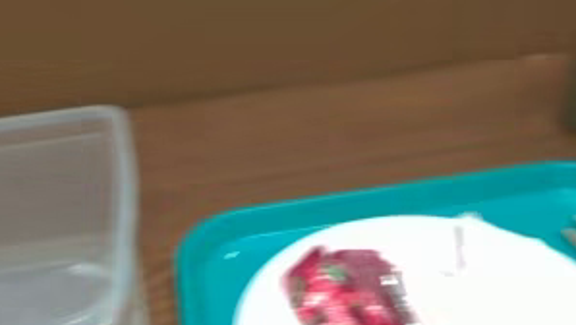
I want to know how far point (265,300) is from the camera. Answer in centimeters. about 33 centimeters
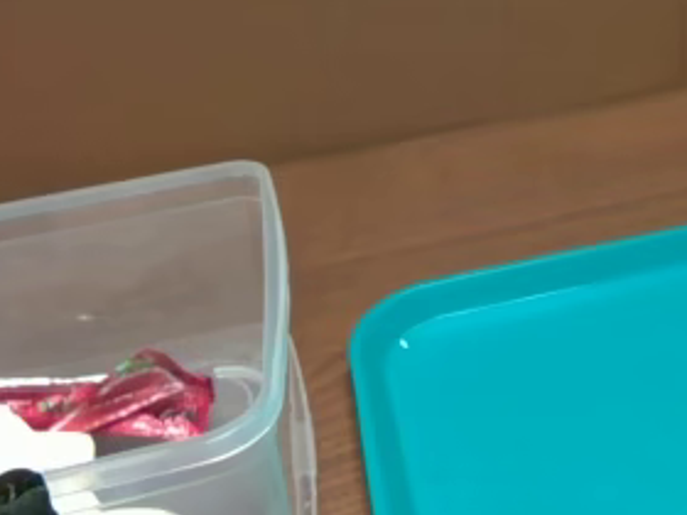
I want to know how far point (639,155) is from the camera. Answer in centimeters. about 53 centimeters
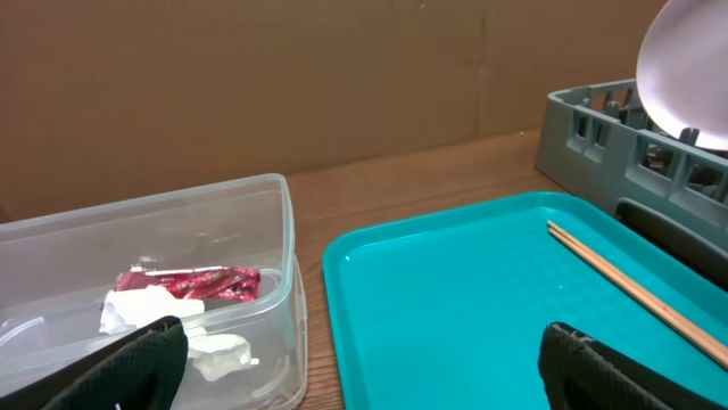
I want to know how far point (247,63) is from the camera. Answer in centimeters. about 52 centimeters
